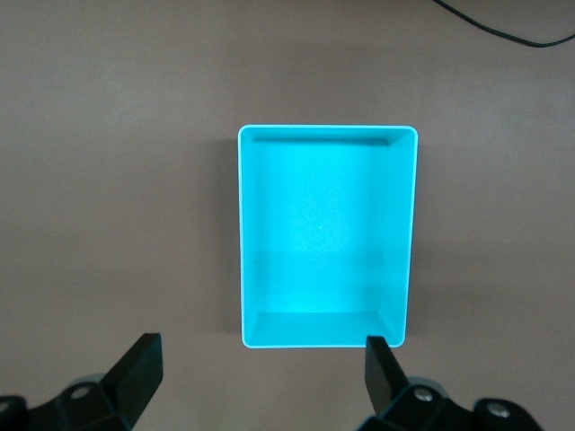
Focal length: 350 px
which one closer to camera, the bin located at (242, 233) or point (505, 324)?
the bin located at (242, 233)
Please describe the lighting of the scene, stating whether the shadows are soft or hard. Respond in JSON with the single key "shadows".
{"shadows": "soft"}
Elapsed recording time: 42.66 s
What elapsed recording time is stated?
42.66 s
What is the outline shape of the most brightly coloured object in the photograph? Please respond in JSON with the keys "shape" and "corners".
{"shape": "rectangle", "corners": "rounded"}
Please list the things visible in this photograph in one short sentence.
The photograph shows an empty cyan bin, two black gripper fingers and a thin dark cable on a greyish-brown surface.
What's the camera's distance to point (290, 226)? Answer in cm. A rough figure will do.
approx. 58 cm
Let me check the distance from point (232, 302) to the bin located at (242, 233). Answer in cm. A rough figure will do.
approx. 18 cm
